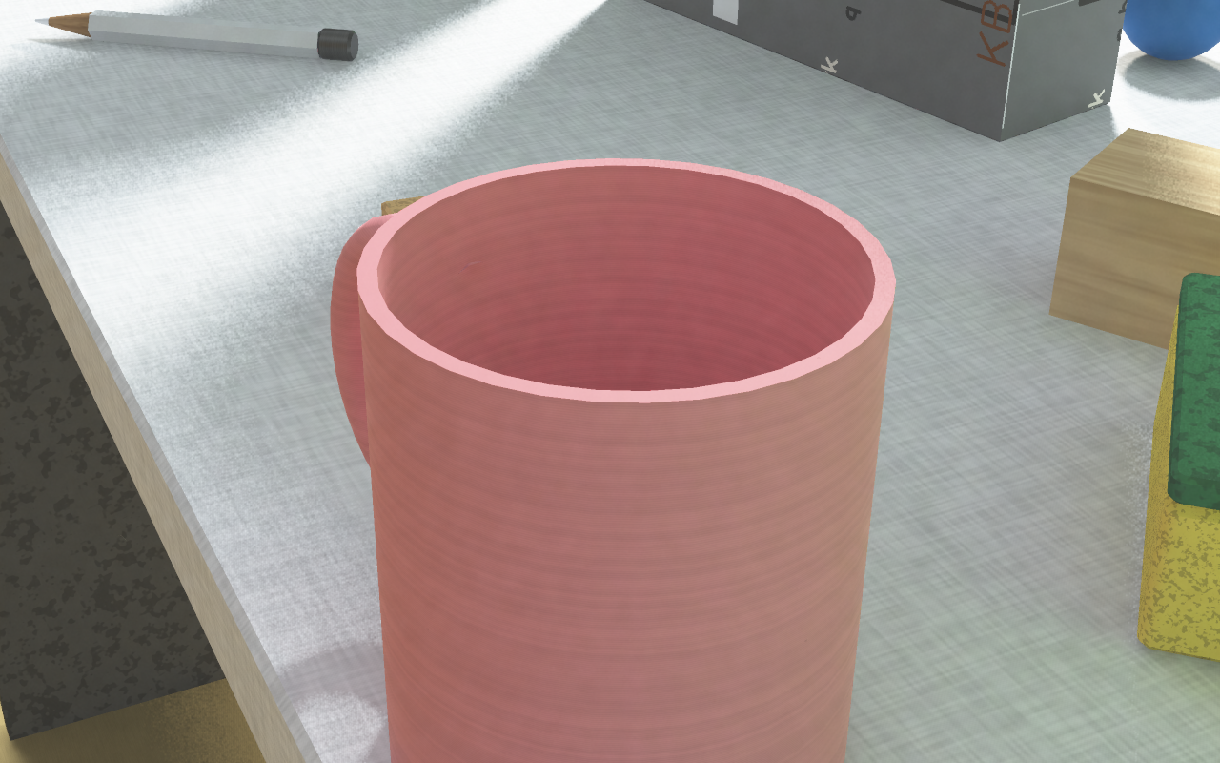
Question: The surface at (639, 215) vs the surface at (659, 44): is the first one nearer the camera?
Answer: yes

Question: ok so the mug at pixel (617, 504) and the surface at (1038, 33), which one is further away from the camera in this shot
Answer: the surface at (1038, 33)

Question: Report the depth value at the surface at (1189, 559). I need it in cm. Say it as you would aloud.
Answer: thirty-one centimetres

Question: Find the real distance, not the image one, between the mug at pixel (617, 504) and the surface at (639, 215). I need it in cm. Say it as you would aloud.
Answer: eight centimetres

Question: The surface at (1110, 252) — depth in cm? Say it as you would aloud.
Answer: forty-two centimetres

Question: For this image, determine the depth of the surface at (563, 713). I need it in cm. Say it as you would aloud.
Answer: twenty-five centimetres

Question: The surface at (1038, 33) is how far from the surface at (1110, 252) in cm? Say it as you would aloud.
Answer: thirteen centimetres

